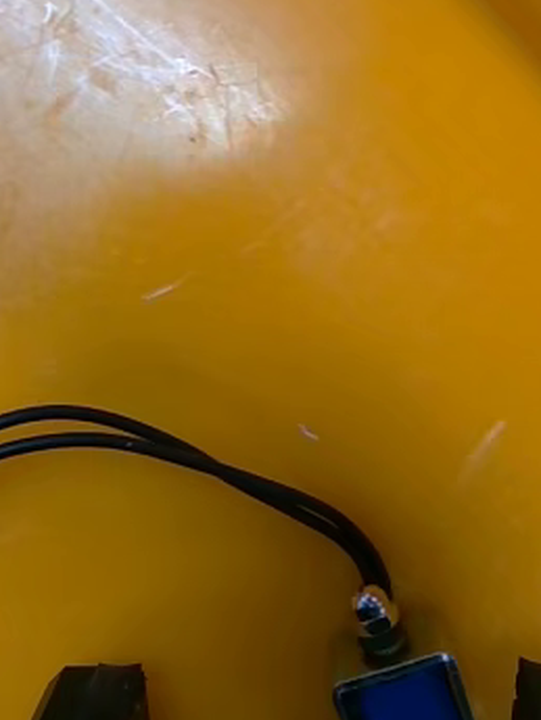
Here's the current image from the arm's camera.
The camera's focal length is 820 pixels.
> If you measured straight from point 88,243 to point 234,537 with a ruler, what would you get? A rough figure will do. Answer in a sentence.
As the crow flies, point 88,243 to point 234,537 is 43 millimeters.
> If you measured straight from point 274,284 to point 435,249 with a ruler, what would you get? A rough figure will do. Answer in a sentence.
As the crow flies, point 274,284 to point 435,249 is 23 millimeters.
> If you measured straight from point 130,345 to point 193,88 with a ruler, what would you get? A rough figure will do. Answer in a sentence.
As the crow flies, point 130,345 to point 193,88 is 35 millimeters.
> How far is point 274,284 from where the picture was taken? A rough figure will do. Answer in a sentence.
Relative to the camera, point 274,284 sits at a depth of 110 millimeters.
